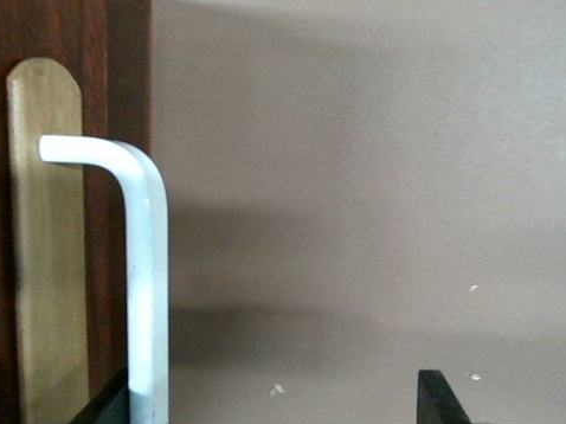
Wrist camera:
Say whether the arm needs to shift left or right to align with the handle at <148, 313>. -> left
